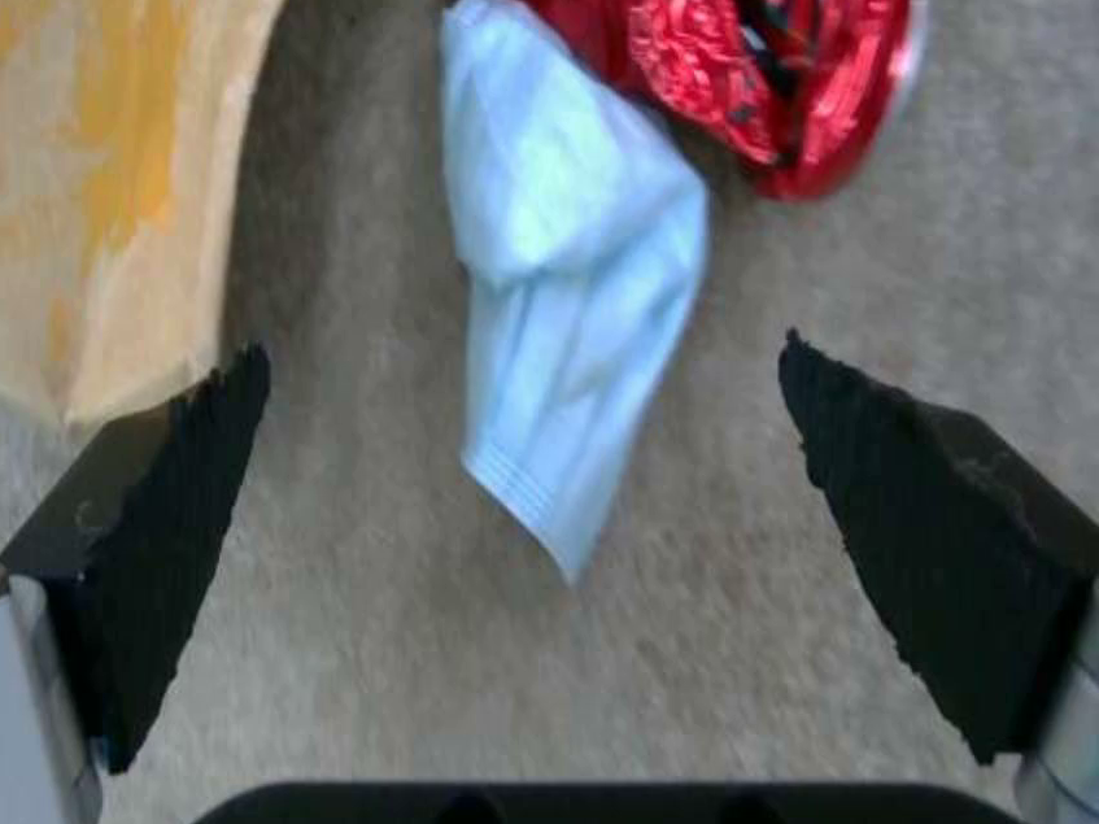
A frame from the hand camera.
(1) What's the minimum gripper opening that fits around the pale blue wrapper seen at (562, 293) (inches)? Reply in plain English.
Solution: Probably around 2.5 inches.
(2) In this picture, how far from the camera is the pale blue wrapper seen at (562, 293) (inches)? Reply in plain English.
Solution: It's 6.2 inches away.
(3) What is the Euclidean distance between the pale blue wrapper seen at (562, 293) and the crumpled red wrapper seen at (697, 22) (inches)? Reply in plain English.
Solution: approx 2.5 inches
